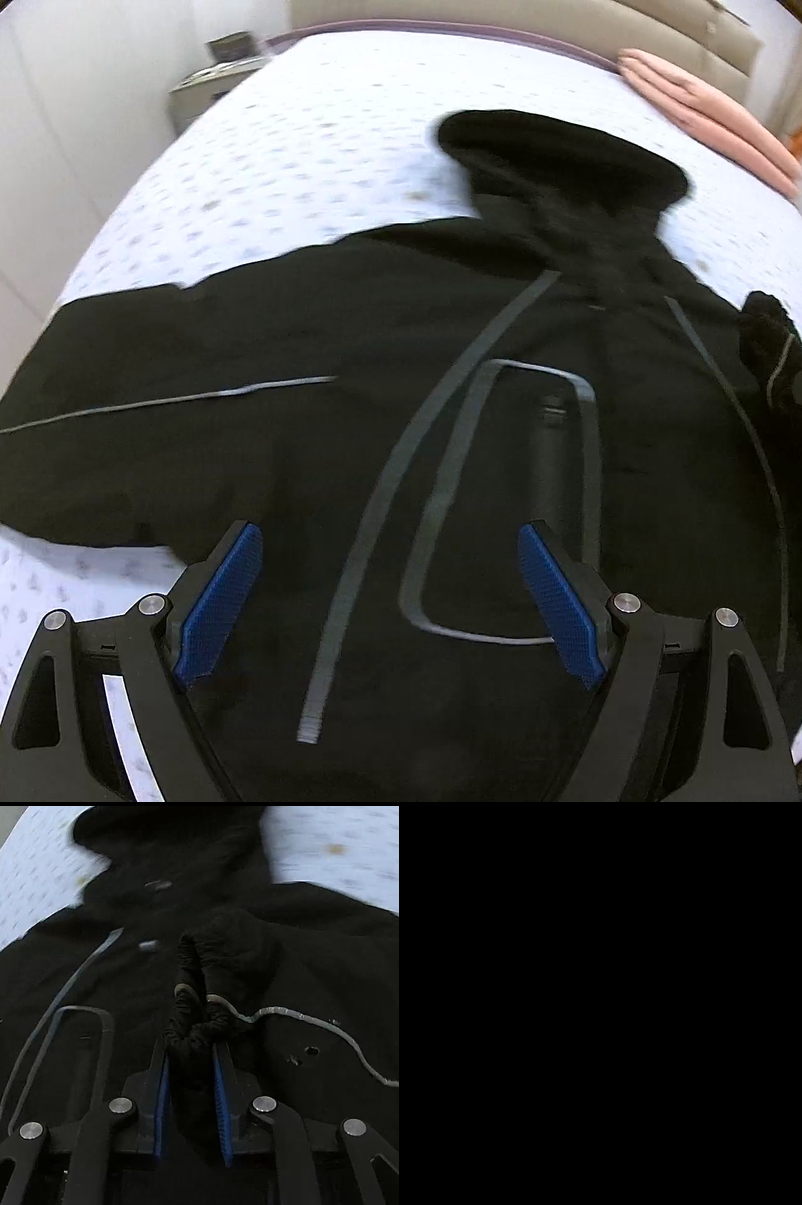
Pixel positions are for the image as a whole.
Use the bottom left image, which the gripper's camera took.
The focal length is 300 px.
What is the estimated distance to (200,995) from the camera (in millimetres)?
125

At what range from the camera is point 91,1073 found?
25.2 cm

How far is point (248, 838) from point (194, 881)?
8.2 centimetres

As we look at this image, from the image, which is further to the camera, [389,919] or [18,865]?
[18,865]

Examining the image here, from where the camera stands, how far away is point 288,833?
0.321 m

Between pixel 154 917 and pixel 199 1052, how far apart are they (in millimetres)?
216

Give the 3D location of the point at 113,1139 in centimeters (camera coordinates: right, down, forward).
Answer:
(-2.2, 3.7, 7.2)

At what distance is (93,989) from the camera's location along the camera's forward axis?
287mm

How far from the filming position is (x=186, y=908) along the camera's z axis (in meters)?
0.282

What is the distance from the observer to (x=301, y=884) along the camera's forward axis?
10.16 inches

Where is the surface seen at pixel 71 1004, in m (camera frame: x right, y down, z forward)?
(-0.134, 0.001, 0.290)

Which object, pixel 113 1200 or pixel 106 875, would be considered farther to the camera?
pixel 106 875

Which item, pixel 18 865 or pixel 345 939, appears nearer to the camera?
pixel 345 939

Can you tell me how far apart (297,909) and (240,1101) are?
0.703 ft

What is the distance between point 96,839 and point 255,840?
8.07 inches

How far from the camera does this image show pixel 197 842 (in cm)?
29.9

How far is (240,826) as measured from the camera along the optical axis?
11.19 inches

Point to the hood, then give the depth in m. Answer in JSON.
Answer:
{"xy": [182, 810], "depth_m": 0.282}
